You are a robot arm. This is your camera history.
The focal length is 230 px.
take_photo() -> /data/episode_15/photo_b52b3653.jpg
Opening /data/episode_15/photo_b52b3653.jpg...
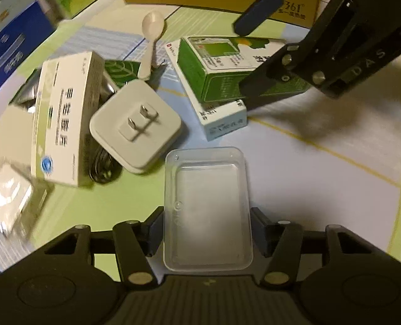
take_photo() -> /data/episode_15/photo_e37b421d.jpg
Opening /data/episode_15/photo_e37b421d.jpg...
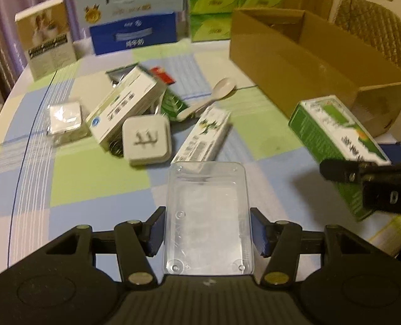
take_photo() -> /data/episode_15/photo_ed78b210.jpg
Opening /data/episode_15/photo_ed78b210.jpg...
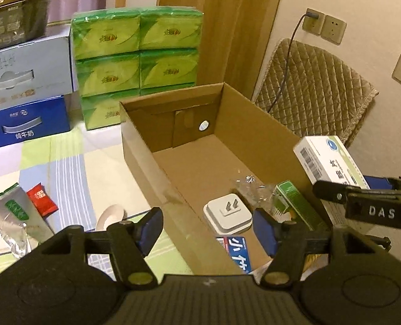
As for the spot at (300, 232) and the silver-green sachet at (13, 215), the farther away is the silver-green sachet at (13, 215).
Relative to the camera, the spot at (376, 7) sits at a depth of 43.8 cm.
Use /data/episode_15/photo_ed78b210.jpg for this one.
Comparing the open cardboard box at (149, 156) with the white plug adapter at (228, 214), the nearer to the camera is the open cardboard box.
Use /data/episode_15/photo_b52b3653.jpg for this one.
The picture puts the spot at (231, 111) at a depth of 18.0 cm.
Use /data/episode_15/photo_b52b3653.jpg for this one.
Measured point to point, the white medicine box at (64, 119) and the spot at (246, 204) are 17.0 cm apart.
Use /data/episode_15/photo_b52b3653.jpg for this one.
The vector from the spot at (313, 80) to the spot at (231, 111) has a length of 8.1 cm.
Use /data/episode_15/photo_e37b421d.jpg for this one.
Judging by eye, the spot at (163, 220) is 13.3 cm from the camera.
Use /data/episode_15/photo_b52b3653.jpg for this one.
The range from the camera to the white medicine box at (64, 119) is 18.1 cm.
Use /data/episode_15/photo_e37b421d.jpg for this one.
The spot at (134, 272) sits 6.5 cm from the camera.
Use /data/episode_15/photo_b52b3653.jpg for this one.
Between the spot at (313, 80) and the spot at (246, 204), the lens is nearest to the spot at (313, 80).
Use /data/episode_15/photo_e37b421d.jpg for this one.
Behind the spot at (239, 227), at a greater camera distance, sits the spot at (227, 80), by 29.7 cm.
